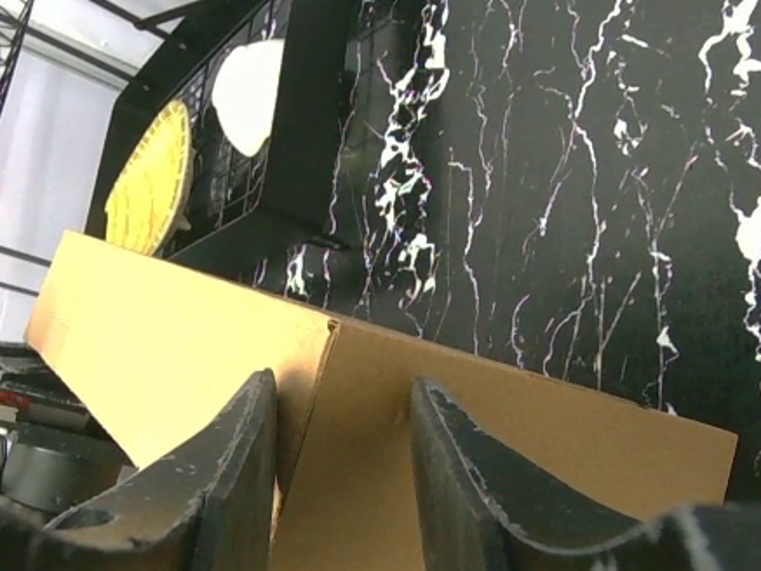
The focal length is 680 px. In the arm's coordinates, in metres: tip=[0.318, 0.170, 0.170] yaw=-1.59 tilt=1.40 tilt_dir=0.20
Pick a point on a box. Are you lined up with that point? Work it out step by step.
Box: pixel (152, 338)
Going straight down, the gripper lands at: (347, 390)
Offset right in the image ~ -0.082 m
Offset up in the image ~ 0.034 m
Image right, in the arm's axes = (cos(yaw), sin(yaw)) = (cos(-1.59), sin(-1.59)) = (-0.019, -1.000)
Image up, in the arm's axes = (-sin(yaw), cos(yaw)) = (1.000, -0.019)
Move = offset right * image right + offset up * image up = -0.082 * (-0.019, -1.000) + 0.034 * (1.000, -0.019) = (0.036, 0.081) m
New position = tip + move = (0.318, 0.170) + (0.036, 0.081) = (0.354, 0.251) m
Distance to move = sqrt(0.036**2 + 0.081**2) = 0.089 m
Lined up (within 0.02 m)? 0.089 >= 0.02, so no
